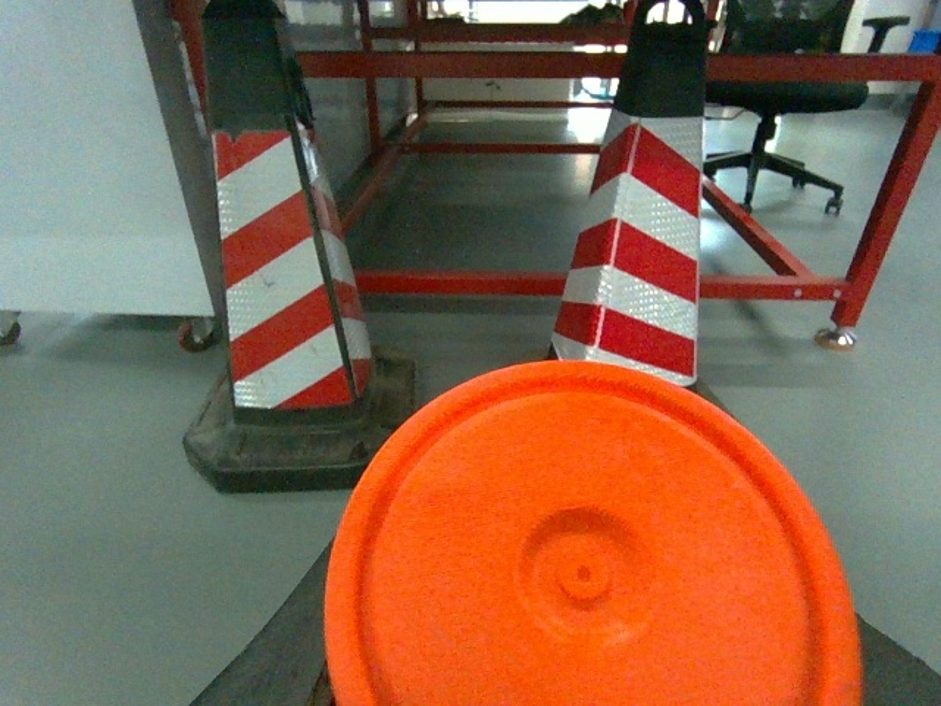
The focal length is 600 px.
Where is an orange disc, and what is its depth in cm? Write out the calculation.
Position in the image: (569, 536)
Endpoints: (338, 533), (825, 533)
Size in the image = 825 - 338 = 487 px
True size ≈ 5.3 cm
Distance = focal length × true size / size in the image = 600 × 5.3 / 487 = 6.5 cm
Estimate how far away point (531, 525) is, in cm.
6.5
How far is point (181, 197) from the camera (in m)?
1.075
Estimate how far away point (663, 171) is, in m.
0.830
